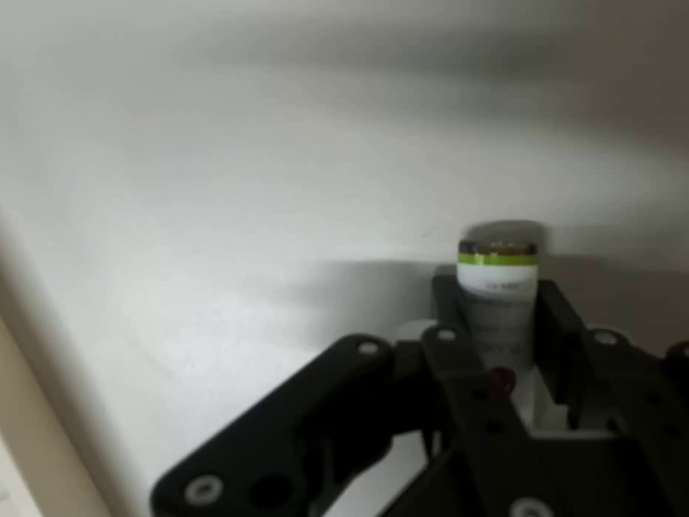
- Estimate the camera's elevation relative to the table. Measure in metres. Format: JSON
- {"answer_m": 0.177}
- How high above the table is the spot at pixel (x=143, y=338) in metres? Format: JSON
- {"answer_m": 0.000}
